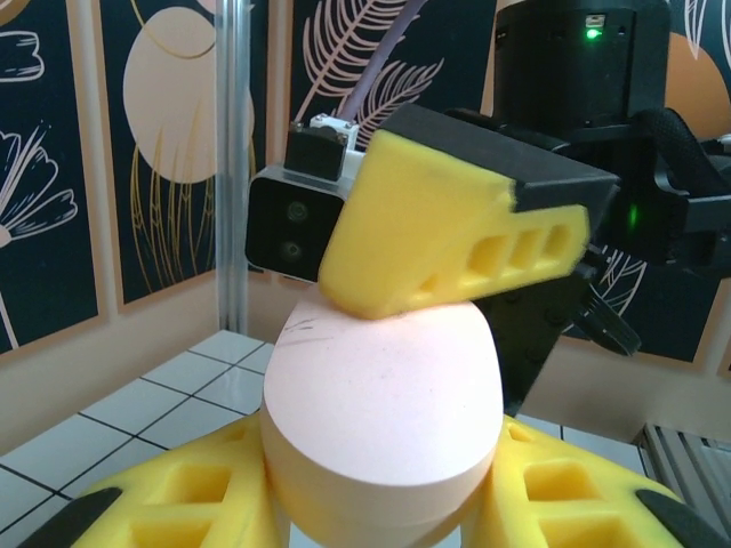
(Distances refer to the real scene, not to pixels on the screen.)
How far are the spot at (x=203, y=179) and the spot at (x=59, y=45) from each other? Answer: The spot at (x=203, y=179) and the spot at (x=59, y=45) sit about 0.287 metres from each other.
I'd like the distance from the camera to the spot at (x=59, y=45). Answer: Along the camera's viewing axis, the spot at (x=59, y=45) is 0.496 metres out.
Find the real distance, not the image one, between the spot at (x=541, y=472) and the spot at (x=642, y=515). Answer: Straight-line distance, the spot at (x=541, y=472) to the spot at (x=642, y=515): 0.015 metres.
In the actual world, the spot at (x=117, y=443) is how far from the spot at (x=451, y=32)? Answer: Measured in 3D, the distance from the spot at (x=117, y=443) to the spot at (x=451, y=32) is 0.697 metres.
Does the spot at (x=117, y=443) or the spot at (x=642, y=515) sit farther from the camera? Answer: As for the spot at (x=117, y=443) and the spot at (x=642, y=515), the farther away is the spot at (x=117, y=443).
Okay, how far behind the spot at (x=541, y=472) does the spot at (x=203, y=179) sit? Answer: The extra depth of the spot at (x=203, y=179) over the spot at (x=541, y=472) is 0.688 metres.
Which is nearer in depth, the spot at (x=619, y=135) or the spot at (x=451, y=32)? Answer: Weighing the spot at (x=619, y=135) against the spot at (x=451, y=32) for camera distance, the nearer is the spot at (x=619, y=135).
